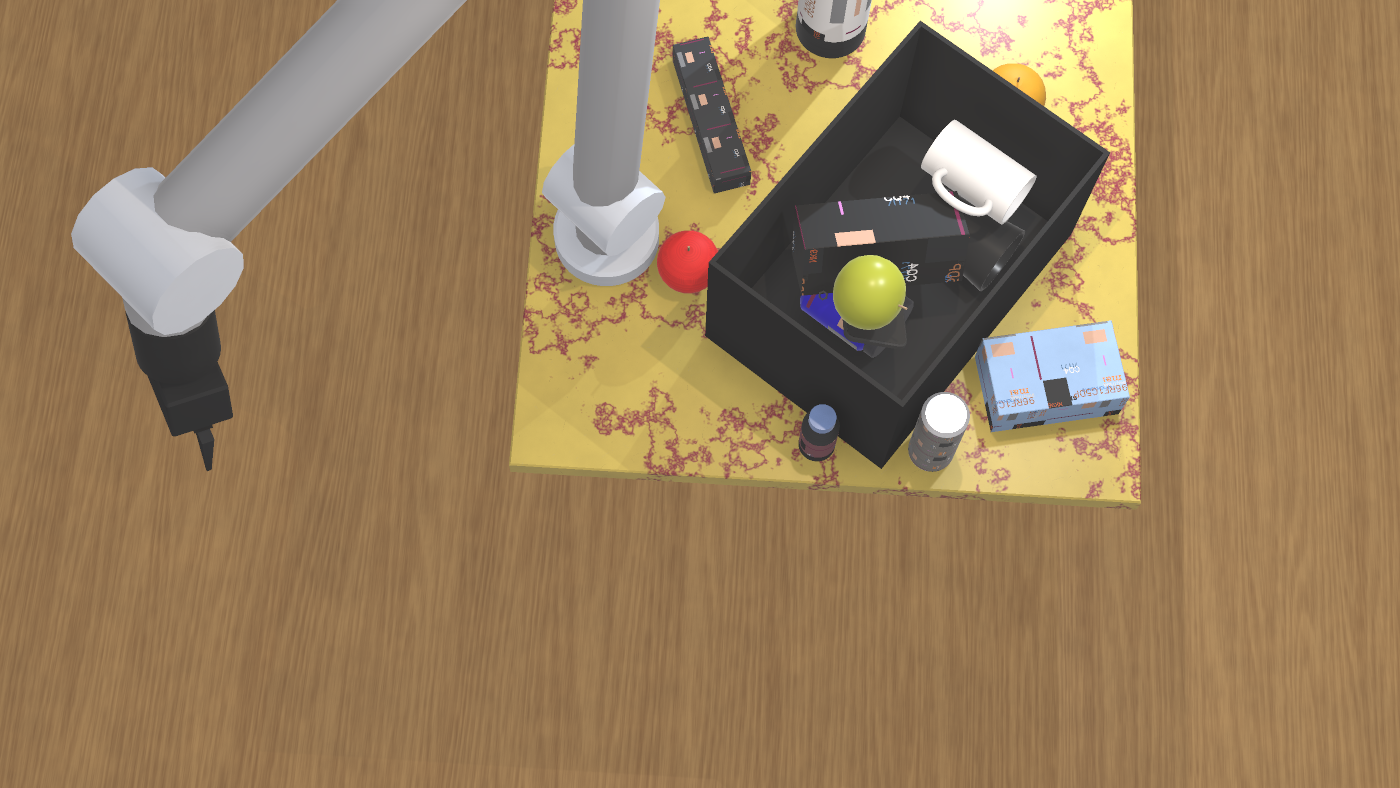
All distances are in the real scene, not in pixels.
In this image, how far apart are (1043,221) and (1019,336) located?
0.187 m

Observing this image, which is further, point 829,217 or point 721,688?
point 721,688

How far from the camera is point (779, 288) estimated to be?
2307mm

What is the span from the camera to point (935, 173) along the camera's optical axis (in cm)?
218.1

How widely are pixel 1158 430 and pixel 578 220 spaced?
1350 millimetres

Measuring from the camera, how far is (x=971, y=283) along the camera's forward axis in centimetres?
231.3

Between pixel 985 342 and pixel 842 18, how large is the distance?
1.414ft

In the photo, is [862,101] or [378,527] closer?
[862,101]

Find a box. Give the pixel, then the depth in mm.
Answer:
(882, 232), 2146 mm

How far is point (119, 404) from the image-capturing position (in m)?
3.165

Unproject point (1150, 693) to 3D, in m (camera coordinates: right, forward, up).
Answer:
(0.702, 3.032, -0.467)

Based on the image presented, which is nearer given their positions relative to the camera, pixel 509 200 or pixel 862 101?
pixel 862 101

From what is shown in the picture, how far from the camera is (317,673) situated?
9.922ft

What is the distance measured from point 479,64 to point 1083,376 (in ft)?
5.019

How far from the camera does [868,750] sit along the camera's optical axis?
9.832 feet

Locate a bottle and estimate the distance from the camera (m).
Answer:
(819, 433), 2.164 m

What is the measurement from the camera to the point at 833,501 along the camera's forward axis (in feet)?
10.263

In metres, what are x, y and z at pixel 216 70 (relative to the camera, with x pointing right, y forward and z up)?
(-0.838, 3.369, 0.560)

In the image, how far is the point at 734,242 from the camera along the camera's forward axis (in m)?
2.097
